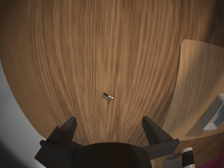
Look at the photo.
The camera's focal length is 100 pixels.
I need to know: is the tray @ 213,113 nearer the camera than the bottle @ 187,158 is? yes
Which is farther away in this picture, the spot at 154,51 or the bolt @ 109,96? That would be the bolt @ 109,96.
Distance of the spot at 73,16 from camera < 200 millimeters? yes
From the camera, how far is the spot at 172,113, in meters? Maybe 0.171 meters.
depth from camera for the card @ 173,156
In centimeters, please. 28.2 centimeters or so.
